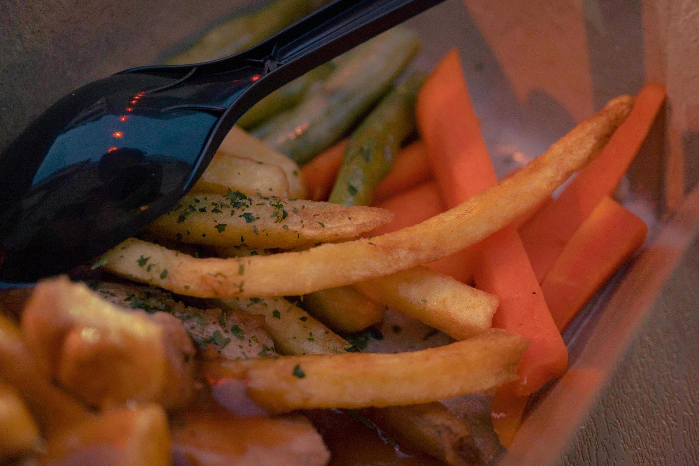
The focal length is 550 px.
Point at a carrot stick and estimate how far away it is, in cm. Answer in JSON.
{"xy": [506, 243], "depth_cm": 14.0}
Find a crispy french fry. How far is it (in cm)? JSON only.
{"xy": [383, 246], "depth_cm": 11.7}
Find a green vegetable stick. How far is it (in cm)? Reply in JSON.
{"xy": [340, 96], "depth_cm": 18.0}
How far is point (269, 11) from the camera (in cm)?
19.1
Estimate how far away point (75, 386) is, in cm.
9.8
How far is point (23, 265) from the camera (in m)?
0.12
